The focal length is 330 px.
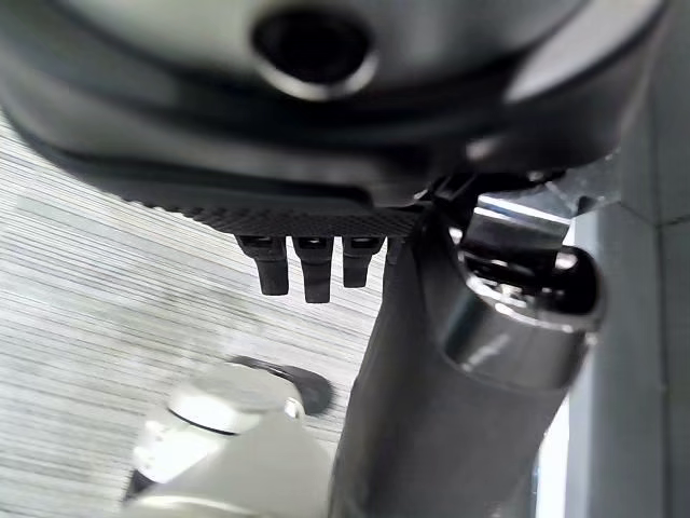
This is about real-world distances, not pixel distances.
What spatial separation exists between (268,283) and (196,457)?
0.479 ft

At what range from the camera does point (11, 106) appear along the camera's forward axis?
50 millimetres

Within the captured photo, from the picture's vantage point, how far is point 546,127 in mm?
53

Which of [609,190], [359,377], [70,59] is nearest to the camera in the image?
[70,59]

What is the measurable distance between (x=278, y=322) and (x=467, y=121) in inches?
20.16

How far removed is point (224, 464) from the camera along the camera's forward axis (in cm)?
13.3

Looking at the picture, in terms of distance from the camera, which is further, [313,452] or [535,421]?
[313,452]

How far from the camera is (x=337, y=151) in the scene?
0.183 ft

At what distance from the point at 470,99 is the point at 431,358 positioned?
50 mm

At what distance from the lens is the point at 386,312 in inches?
3.37

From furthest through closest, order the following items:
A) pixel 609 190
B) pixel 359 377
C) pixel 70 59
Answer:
1. pixel 359 377
2. pixel 609 190
3. pixel 70 59

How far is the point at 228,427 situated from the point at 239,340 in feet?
0.966

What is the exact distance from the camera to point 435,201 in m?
0.072

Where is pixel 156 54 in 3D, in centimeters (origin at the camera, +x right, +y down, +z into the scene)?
(-2.7, -2.9, 4.4)

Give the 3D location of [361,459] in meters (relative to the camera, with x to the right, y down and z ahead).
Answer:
(0.000, 0.054, 0.095)

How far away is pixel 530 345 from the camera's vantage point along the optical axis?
0.061 metres

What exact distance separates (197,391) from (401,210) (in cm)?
23.9

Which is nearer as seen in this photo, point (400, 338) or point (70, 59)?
point (70, 59)

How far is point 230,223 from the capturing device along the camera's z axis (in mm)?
84

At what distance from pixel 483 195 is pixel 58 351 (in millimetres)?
567

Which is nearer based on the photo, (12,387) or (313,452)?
(313,452)

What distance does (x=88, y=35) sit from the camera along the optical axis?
0.041 metres

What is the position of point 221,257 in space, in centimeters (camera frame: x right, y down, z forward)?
(-21.2, -2.2, 50.0)
